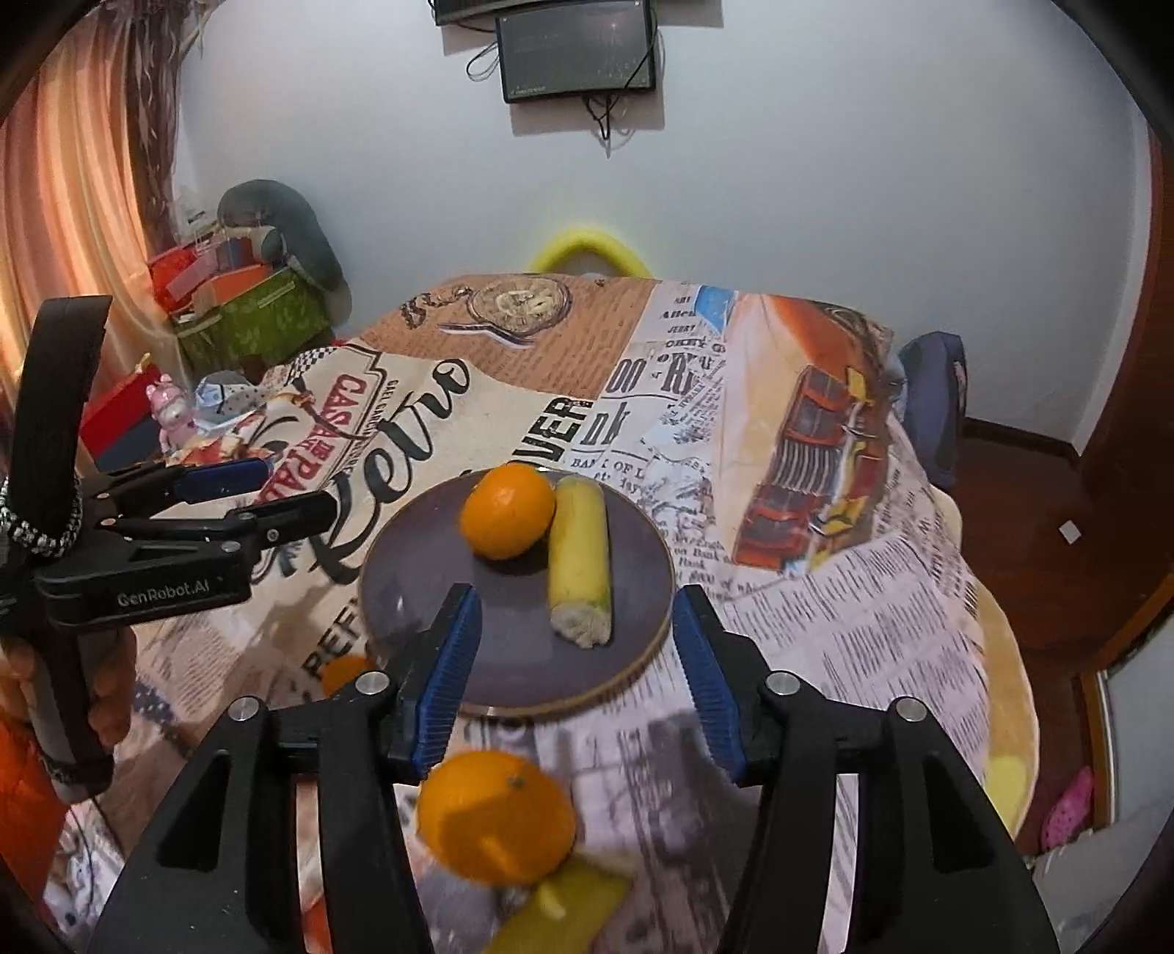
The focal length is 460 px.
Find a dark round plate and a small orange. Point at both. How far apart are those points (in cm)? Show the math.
Dark round plate: pixel (527, 671), depth ≈ 23.2 cm
Small orange: pixel (507, 511), depth ≈ 26.5 cm
Gap in the image plane ≈ 8.7 cm
Depth gap = 26.5 - 23.2 = 3.3 cm
Total distance = √(gap in the image plane² + depth gap²) = √(8.7² + 3.3²) = 9.3 cm
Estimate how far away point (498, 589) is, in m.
0.278
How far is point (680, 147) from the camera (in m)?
0.918
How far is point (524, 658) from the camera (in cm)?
24.0
